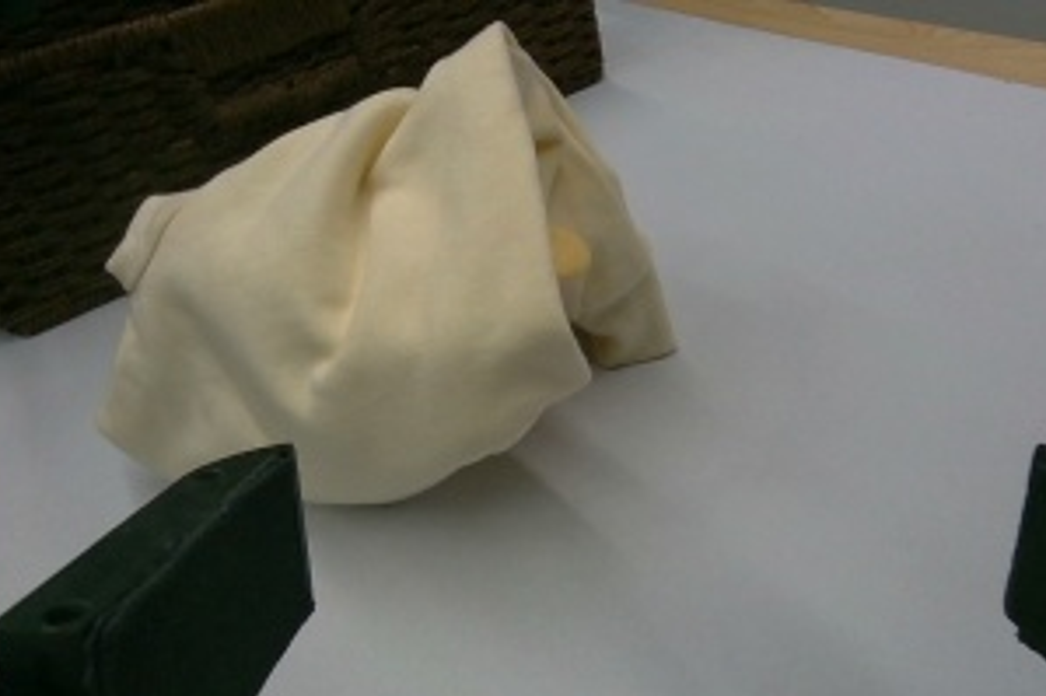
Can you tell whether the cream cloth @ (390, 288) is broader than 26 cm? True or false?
false
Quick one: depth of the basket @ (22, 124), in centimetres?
That's 33.6 cm.
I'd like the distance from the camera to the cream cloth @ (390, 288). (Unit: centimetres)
18.7 cm or so.
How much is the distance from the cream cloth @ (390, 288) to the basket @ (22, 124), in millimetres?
That's roughly 270 mm.
